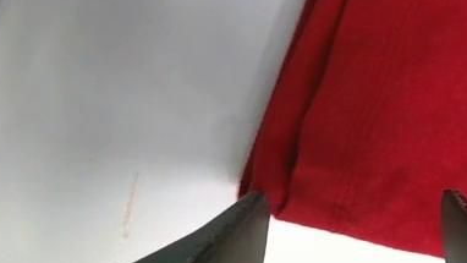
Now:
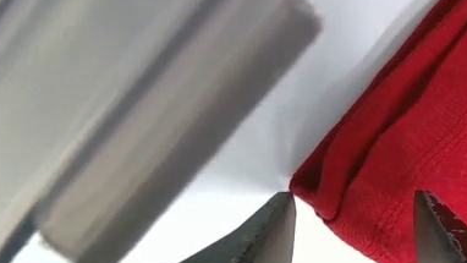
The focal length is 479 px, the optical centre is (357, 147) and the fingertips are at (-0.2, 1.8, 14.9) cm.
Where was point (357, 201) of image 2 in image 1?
[305, 184]
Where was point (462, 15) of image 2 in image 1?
out of view
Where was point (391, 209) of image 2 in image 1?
[346, 185]
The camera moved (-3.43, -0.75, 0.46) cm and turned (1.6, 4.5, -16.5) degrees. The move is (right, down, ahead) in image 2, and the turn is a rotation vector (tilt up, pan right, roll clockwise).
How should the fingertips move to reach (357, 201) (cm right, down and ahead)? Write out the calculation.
In image 1: (305, 184)
Lens distortion: small
Without the rotation = (305, 184) rotated by (-1.6, -4.5, 16.5) degrees = (256, 176)
Parallax in x = 256 - 357 = -101 px
Pixels from centre = 256 - 357 = -101 px
Depth = (focal length * move right - pixels from centre * move ahead) / parallax = (479 * (-3.43) - (-101) * 0.46) / (-101) = (-1642.97 - (-46.46)) / (-101) = -1596.51 / (-101) = 15.8 cm
Right of the camera = (x - centre x) * depth / focal length = (357 - 357) * 15.8 / 479 = 0.0 cm
Down from the camera = (y - centre y) * depth / focal length = (201 - 147) * 15.8 / 479 = 1.8 cm
From the fingertips = (right, down, depth) - fingertips = (0.0, 1.8, 15.8) - (-0.2, 1.8, 14.9) = (0.2, 0.0, 0.9) cm
Would closing now pinch that exact spot? yes
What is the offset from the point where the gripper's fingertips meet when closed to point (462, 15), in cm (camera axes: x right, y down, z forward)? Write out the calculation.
In image 1: out of view, so can't triangulate
Depth by eye: about 14.1 cm
Right of the camera = (x - centre x) * depth / focal length = (462 - 357) * 14.1 / 479 = 3.1 cm
Down from the camera = (y - centre y) * depth / focal length = (15 - 147) * 14.1 / 479 = -3.9 cm
From the fingertips = (right, down, depth) - fingertips = (3.1, -3.9, 14.1) - (-0.2, 1.8, 14.9) = (3.3, -5.7, -0.8) cm
Would closing now pinch that exact spot? no
